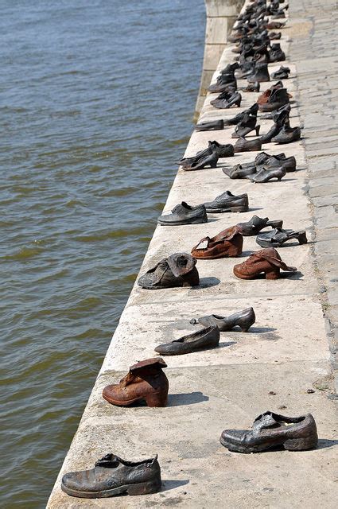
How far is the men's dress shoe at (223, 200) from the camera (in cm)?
990.0
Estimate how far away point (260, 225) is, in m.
9.013
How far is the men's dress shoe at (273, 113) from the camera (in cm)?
1357.3
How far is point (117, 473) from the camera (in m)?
5.119
